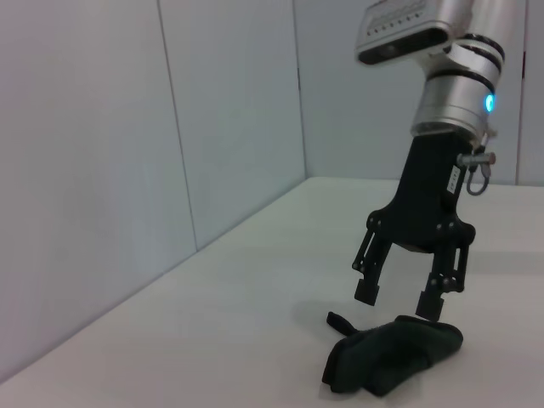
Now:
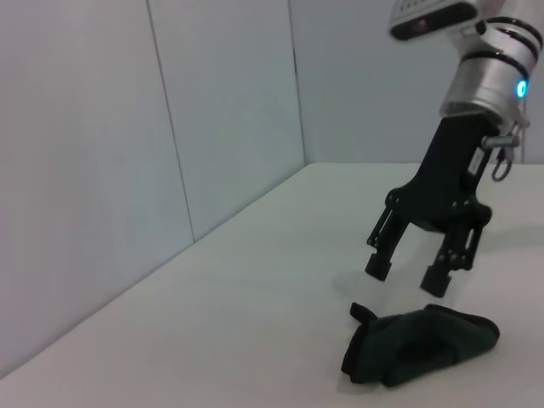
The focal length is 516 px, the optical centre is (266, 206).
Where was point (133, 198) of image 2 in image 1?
[140, 208]
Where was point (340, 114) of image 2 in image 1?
[341, 130]
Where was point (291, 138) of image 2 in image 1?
[293, 152]
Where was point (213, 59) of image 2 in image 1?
[221, 76]
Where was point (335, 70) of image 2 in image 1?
[337, 88]
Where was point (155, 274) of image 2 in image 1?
[158, 282]
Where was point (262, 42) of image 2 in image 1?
[268, 60]
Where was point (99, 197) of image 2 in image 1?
[109, 206]
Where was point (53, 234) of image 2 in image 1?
[64, 240]
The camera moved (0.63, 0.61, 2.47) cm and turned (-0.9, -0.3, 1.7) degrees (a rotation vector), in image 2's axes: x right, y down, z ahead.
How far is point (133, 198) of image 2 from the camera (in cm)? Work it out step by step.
In image 1: (140, 208)
Lens distortion: small
Without the rotation = (140, 208) rotated by (0.9, 0.3, -1.7) degrees = (143, 204)
Disparity in x = 143 − 133 = 10 px
Pixels from centre = 143 − 266 = -123 px
Depth = (focal length × move right − pixels from centre × move ahead) / disparity = (516 × 0.63 − (-123) × 2.47) / 10 = (325.08 − (-303.81)) / 10 = 628.89 / 10 = 62.9 cm
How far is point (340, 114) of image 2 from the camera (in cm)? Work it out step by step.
In image 1: (341, 130)
Lens distortion: small
Without the rotation = (341, 130) rotated by (0.9, 0.3, -1.7) degrees = (342, 119)
Disparity in y = 119 − 114 = 5 px, too small to triangulate
Depth ≈ 96.5 cm
